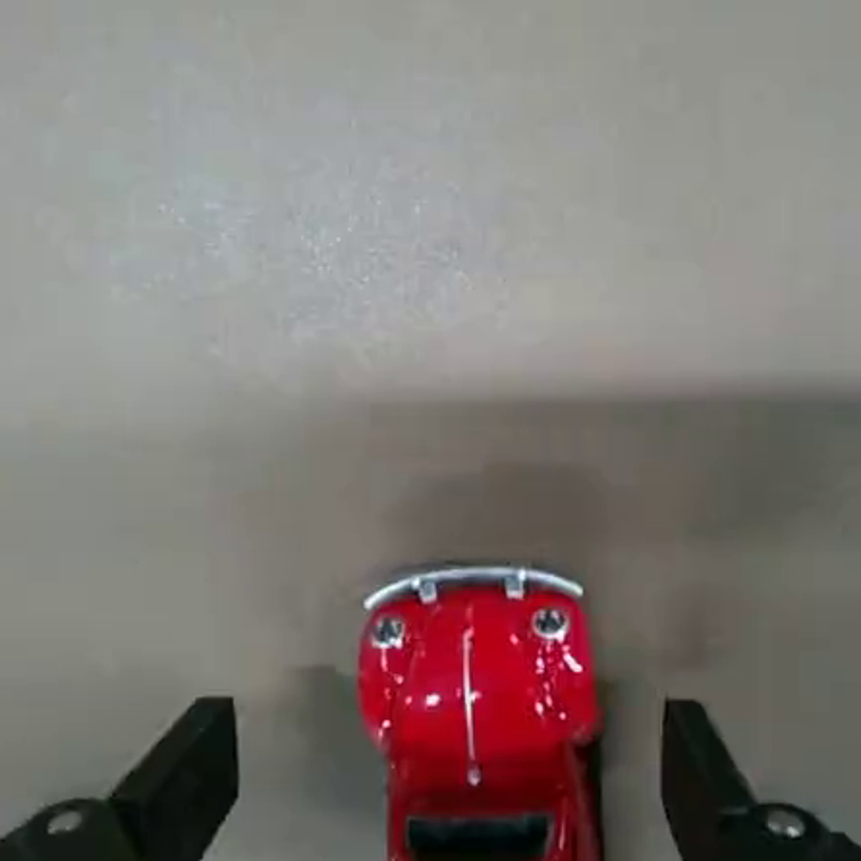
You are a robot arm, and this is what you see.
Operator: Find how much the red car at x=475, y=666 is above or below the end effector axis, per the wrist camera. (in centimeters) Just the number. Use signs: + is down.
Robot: -1.7
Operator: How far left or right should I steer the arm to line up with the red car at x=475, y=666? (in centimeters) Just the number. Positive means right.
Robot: 0.5
